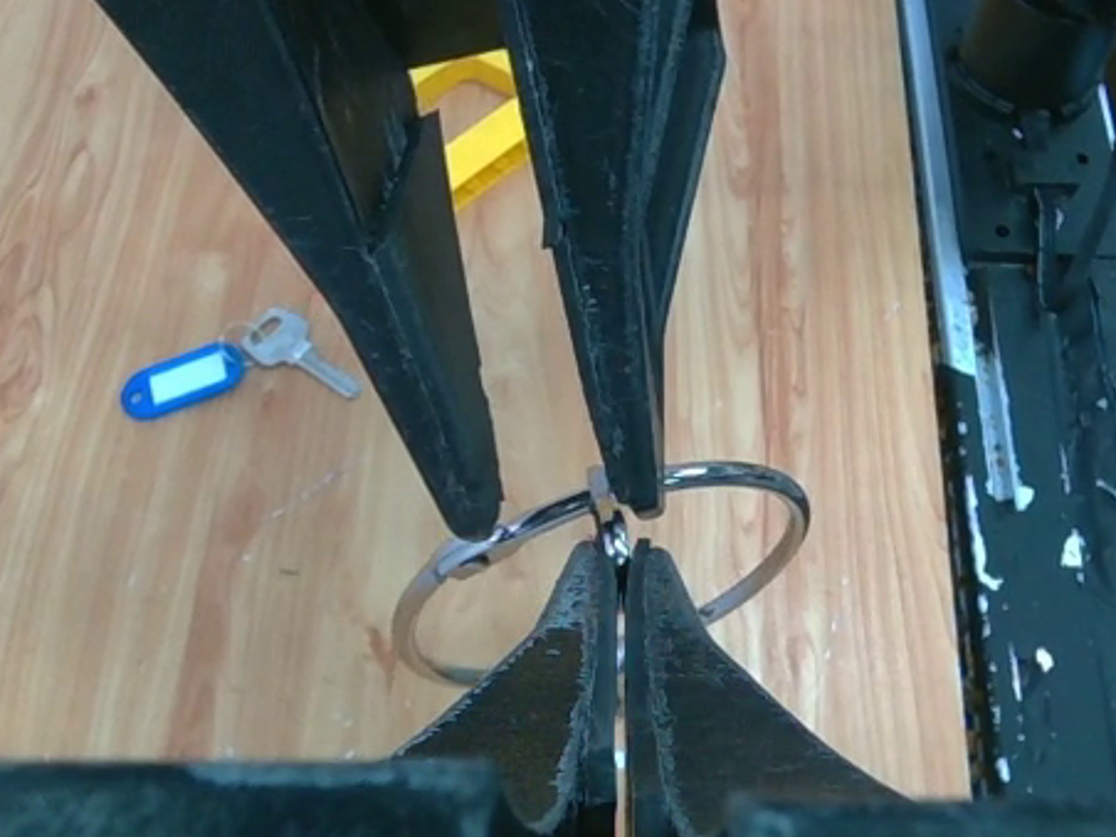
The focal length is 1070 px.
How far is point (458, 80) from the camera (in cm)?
48.2
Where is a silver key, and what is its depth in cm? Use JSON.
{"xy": [277, 339], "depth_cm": 42.1}
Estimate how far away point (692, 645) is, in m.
0.11
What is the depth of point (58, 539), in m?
0.39
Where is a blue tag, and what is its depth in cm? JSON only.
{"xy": [203, 371], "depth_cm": 41.1}
